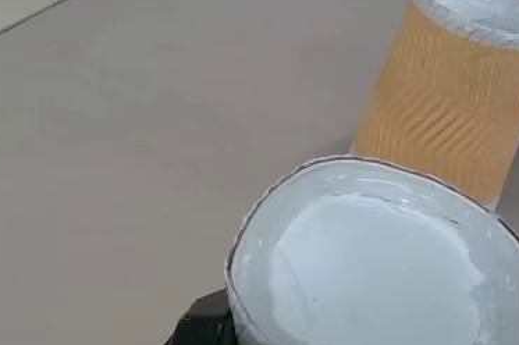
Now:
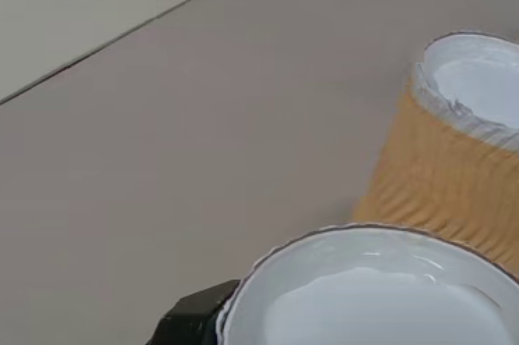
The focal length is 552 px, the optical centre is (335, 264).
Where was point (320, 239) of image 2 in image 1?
moved
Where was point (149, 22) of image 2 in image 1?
out of view
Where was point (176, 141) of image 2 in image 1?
out of view
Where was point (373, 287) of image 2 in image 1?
moved
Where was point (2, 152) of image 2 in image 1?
out of view
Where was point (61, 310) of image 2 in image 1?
out of view
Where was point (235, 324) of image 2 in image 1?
moved
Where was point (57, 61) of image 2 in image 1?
out of view
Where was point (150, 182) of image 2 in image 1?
out of view
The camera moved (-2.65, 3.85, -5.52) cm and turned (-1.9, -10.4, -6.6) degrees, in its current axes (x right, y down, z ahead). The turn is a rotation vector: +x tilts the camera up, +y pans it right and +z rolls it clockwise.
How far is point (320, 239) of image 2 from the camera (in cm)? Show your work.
In image 1: it moved, so can't triangulate
Estimated depth ≈ 8.6 cm
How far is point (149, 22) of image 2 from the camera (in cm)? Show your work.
In image 1: out of view, so can't triangulate
Estimated depth ≈ 30.4 cm
